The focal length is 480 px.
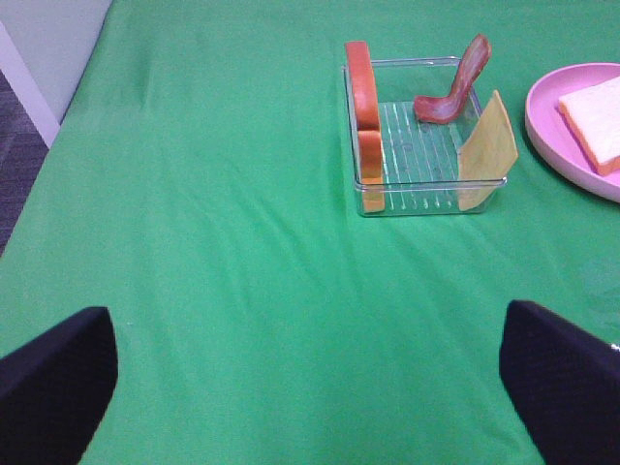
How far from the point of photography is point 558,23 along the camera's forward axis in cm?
66.1

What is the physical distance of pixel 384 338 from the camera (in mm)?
377

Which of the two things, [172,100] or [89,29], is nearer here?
[172,100]

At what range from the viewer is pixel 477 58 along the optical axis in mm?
489

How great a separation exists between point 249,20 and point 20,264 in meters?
0.45

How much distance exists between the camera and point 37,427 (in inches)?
3.46

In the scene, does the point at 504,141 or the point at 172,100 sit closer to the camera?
the point at 504,141

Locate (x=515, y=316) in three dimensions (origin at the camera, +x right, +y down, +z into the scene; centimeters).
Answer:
(4.9, 2.5, 11.4)

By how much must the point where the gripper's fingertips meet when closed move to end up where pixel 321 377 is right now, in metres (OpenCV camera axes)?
(0.010, 0.093, 0.238)

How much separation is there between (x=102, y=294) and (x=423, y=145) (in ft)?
1.14

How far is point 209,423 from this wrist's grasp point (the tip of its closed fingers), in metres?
0.26

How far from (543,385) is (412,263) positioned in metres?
0.32

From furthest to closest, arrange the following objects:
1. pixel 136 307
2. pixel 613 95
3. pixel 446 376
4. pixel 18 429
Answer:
pixel 613 95 → pixel 136 307 → pixel 446 376 → pixel 18 429

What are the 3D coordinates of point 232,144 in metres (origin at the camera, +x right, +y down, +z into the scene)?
(-0.083, -0.073, 0.526)

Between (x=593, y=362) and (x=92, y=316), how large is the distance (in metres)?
0.10

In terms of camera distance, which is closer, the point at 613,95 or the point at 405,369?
the point at 405,369

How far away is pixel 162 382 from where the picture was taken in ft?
1.18

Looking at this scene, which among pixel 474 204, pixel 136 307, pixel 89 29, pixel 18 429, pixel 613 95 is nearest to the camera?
pixel 18 429

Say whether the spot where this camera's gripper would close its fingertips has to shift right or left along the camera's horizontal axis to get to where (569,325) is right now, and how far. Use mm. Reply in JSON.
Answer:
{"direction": "right", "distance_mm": 56}

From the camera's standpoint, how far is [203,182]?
491 millimetres

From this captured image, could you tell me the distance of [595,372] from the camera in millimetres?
87

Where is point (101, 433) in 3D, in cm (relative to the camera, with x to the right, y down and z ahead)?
(-14.5, 15.6, 33.9)

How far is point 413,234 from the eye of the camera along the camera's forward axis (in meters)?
0.44

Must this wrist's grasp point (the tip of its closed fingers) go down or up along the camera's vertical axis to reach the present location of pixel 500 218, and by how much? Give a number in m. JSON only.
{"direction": "up", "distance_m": 0.025}

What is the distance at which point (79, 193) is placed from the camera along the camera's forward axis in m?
0.49

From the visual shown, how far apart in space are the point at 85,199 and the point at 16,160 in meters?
1.06

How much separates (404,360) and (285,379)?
9.1 cm
